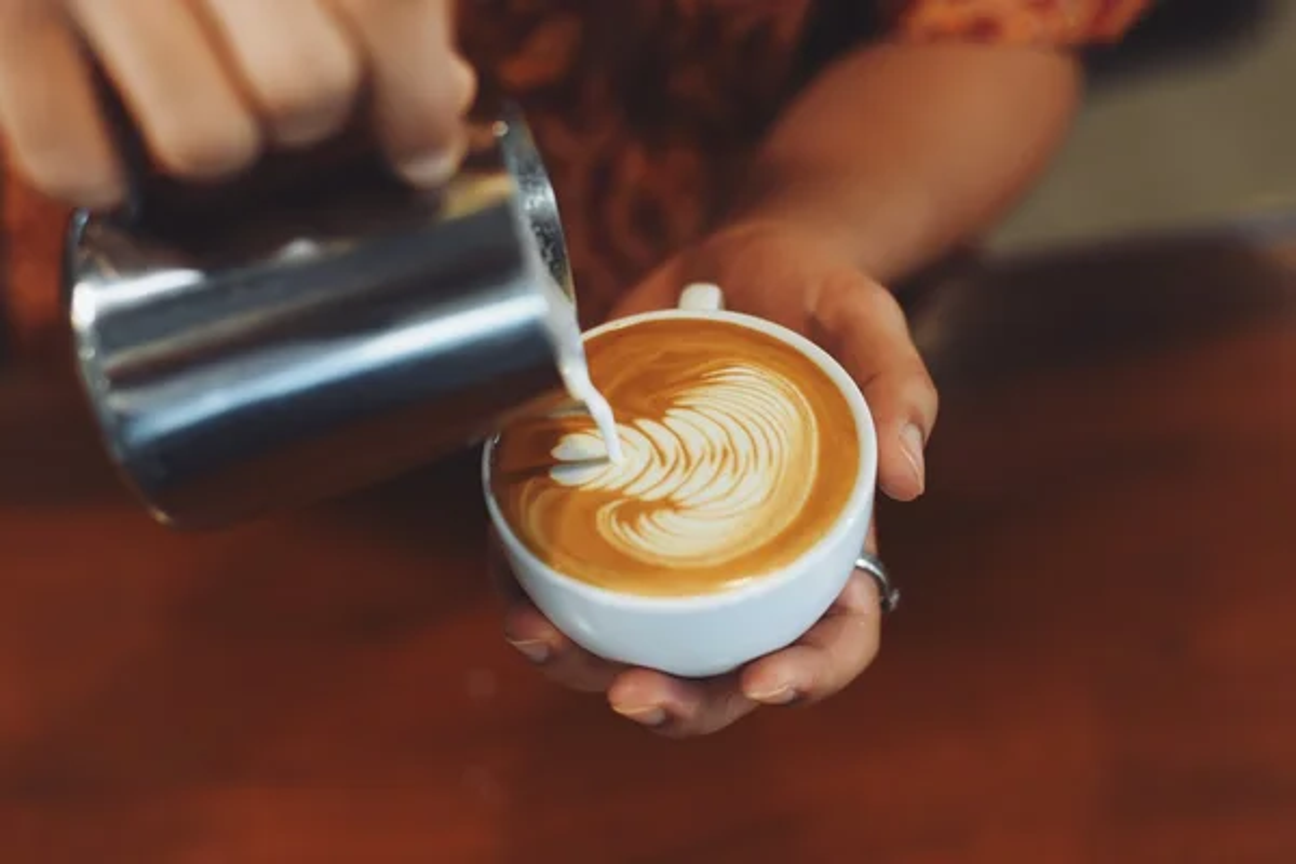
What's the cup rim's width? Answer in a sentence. To fit around the cup rim, the fingers should spread 0.095 m.
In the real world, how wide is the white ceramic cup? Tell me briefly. Edge to edge, the white ceramic cup spans 0.094 m.
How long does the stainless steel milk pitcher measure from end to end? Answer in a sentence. The overall length of the stainless steel milk pitcher works out to 0.110 m.
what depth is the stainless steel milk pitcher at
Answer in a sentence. The estimated depth of the stainless steel milk pitcher from the camera is 0.429 m.
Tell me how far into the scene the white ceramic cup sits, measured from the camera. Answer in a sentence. Judging by eye, the white ceramic cup is 0.485 m from the camera.
